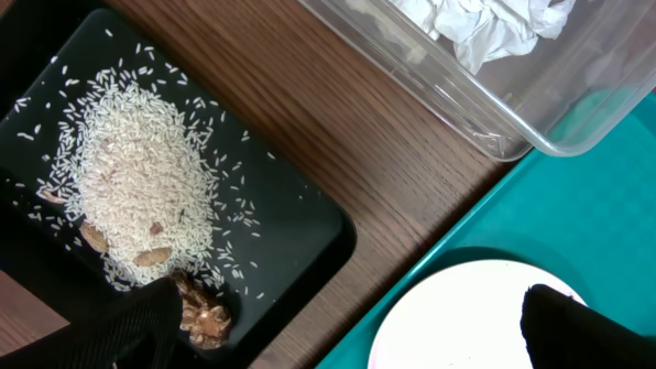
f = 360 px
If we only count the gripper's forward direction, how far is the white dish seen at column 451, row 325 from the fingertips? Report lengths in centimeters. Return JSON.
Answer:
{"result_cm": 13.7}
Is the black tray seen at column 57, row 20 positioned less than 70 centimeters from the arm's fingertips? Return JSON.
Answer:
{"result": true}
Sideways move to line up with the white dish seen at column 451, row 325, please. Report lengths in centimeters. Return JSON. Count right as positive.
Answer:
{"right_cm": 8.1}
Which vertical adjustment, up or down in the camera picture, aims the jaws straight at the white dish seen at column 451, row 325? Return JSON.
Answer:
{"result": "down"}
